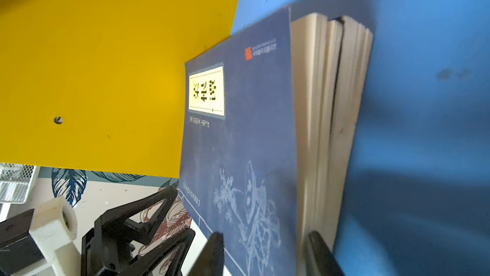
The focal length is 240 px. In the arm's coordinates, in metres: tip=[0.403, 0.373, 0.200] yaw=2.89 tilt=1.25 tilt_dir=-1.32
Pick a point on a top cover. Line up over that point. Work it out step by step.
Top cover: at (244, 135)
Spot straight below the gripper: (277, 243)
Offset right in the image: about -0.015 m
Offset up in the image: about 0.047 m
Image right, in the arm's axes = (cos(yaw), sin(yaw)) = (cos(2.89), sin(2.89)) = (-0.969, 0.249)
Image up, in the arm's axes = (-sin(yaw), cos(yaw)) = (-0.249, -0.969)
Move = offset right * image right + offset up * image up = -0.015 * (-0.969, 0.249) + 0.047 * (-0.249, -0.969) = (0.003, -0.049) m
Goal = tip + move = (0.403, 0.373) + (0.003, -0.049) = (0.406, 0.324) m
Distance to move = sqrt(0.003^2 + (-0.049)^2) = 0.049 m
Already lined up (within 0.02 m)? 0.049 >= 0.02, so no
